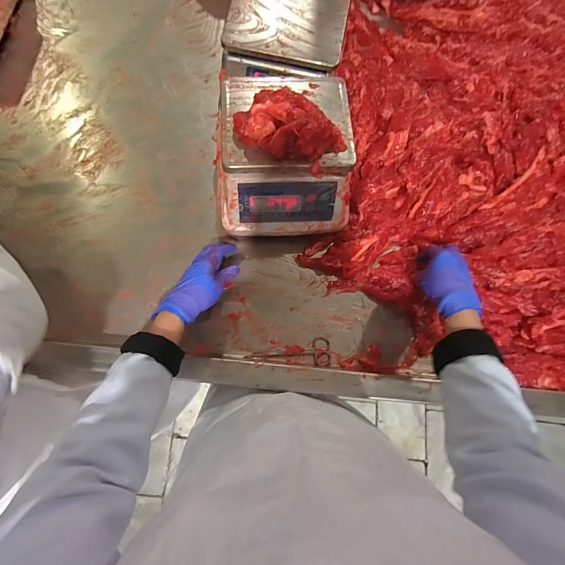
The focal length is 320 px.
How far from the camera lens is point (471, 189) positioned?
23.86 inches

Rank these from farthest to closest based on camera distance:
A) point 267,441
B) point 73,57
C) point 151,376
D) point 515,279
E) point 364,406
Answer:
1. point 364,406
2. point 73,57
3. point 515,279
4. point 151,376
5. point 267,441

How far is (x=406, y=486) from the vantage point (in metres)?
0.253

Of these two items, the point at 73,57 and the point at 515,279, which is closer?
the point at 515,279

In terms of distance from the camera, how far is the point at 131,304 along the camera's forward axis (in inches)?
22.63

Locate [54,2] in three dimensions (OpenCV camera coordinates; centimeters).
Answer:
(-52.4, -64.2, 69.6)

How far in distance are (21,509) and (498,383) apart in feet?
1.590

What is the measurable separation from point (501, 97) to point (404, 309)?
0.420 m

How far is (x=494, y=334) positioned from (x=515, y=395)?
224 mm

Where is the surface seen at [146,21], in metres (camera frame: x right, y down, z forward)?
(-0.314, -0.599, 0.708)

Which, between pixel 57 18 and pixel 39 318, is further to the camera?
pixel 57 18

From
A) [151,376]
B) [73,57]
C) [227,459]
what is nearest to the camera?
[227,459]

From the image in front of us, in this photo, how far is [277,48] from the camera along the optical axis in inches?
22.91

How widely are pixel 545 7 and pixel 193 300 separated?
951 millimetres

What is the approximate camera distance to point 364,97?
644 millimetres

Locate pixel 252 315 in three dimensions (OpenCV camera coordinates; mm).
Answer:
(-56, 60, 587)

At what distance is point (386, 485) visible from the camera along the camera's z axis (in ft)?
0.811

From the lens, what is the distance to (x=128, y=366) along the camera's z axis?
14.69 inches

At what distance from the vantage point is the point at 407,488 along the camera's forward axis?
0.820ft

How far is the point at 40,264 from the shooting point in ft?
1.870

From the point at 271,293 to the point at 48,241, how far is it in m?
0.431

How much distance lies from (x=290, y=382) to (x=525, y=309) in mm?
429

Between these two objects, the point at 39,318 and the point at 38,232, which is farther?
the point at 38,232
